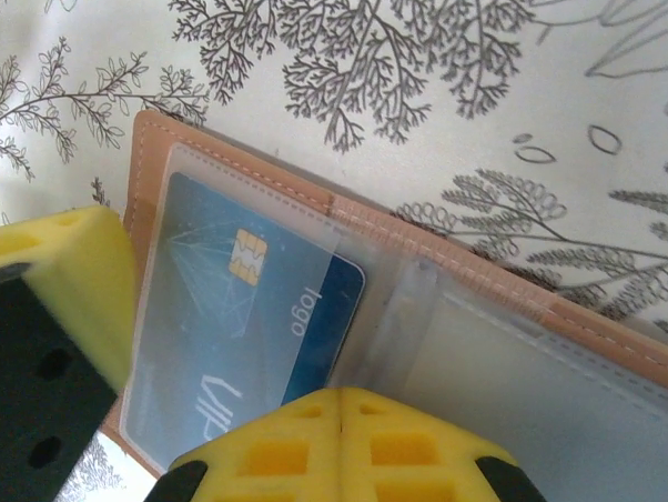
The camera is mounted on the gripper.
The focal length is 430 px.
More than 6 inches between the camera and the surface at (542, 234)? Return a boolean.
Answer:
False
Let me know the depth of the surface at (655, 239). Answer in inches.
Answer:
About 2.7 inches from the camera.
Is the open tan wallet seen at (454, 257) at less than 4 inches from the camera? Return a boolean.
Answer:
True
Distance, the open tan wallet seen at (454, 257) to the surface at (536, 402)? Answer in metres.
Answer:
I get 0.031 metres.
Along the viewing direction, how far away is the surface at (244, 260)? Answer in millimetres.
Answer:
Roughly 104 millimetres.
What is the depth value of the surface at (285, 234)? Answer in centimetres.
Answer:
9.7 centimetres or so.
